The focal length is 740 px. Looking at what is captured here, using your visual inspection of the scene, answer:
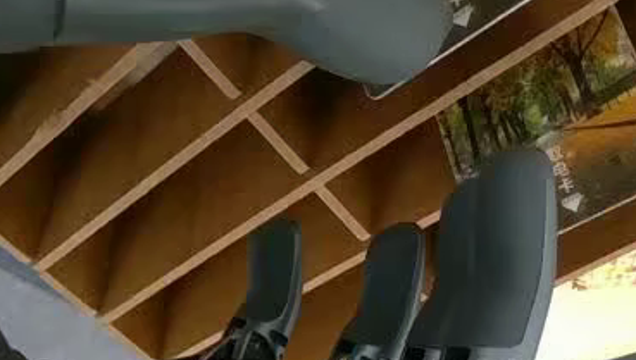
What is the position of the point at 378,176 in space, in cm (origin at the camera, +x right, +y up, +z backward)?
(1.7, 0.1, -19.8)

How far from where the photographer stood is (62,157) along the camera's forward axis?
0.24 m

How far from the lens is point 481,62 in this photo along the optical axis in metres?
0.15

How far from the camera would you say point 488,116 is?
0.17m

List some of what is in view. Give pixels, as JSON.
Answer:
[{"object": "rack", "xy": [154, 192]}]

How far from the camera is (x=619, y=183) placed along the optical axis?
0.477 ft

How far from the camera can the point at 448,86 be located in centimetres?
15.9

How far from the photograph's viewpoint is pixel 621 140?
14.7 centimetres

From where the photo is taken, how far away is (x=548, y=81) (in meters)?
0.16

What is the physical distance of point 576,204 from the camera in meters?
0.15
